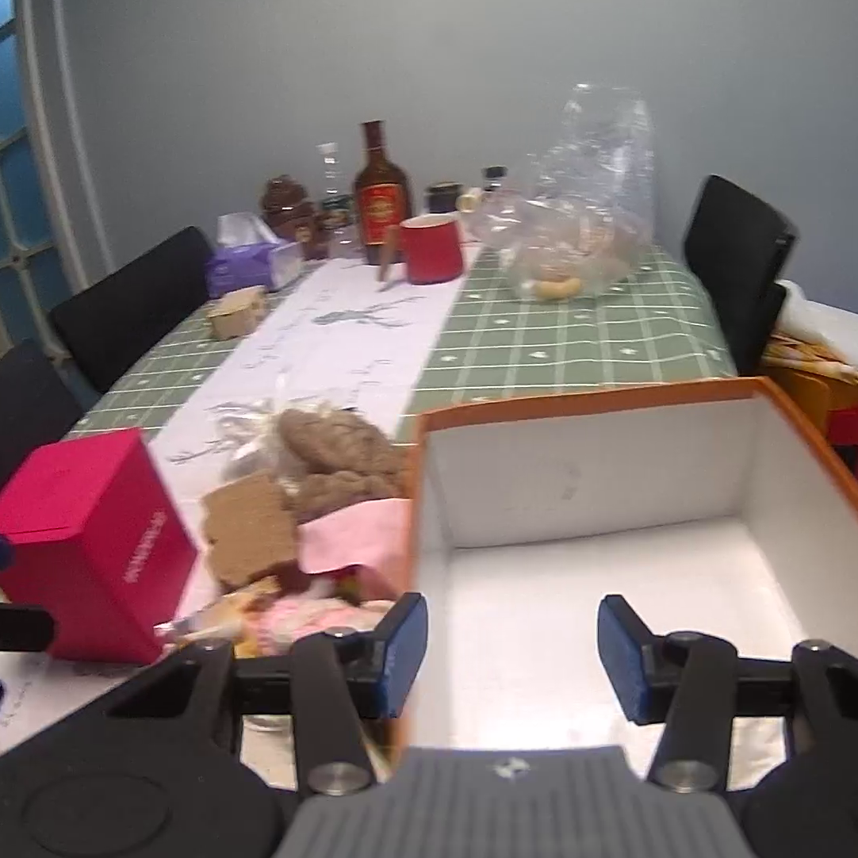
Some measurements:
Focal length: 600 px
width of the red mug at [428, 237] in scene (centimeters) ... 8.5
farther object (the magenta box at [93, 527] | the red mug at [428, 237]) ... red mug
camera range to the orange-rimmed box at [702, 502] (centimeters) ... 40.1
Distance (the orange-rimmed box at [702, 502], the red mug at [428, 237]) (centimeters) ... 60.7
